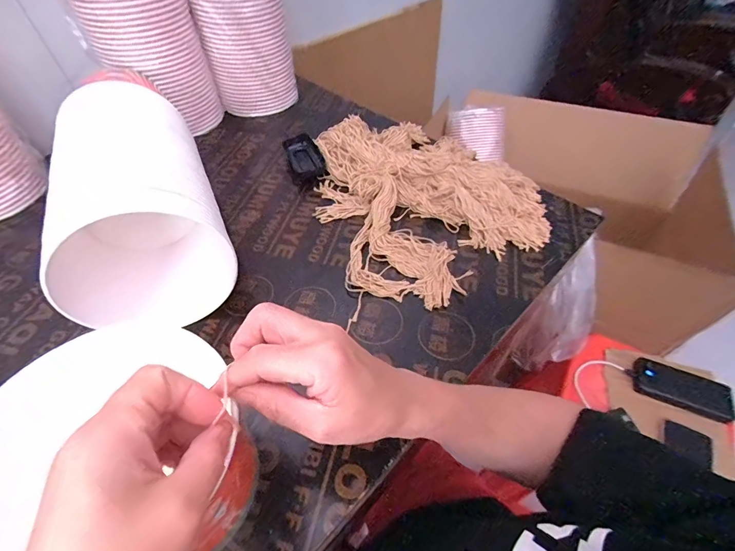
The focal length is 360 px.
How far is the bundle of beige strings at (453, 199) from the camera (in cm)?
54.8
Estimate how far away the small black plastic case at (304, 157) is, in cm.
62.7
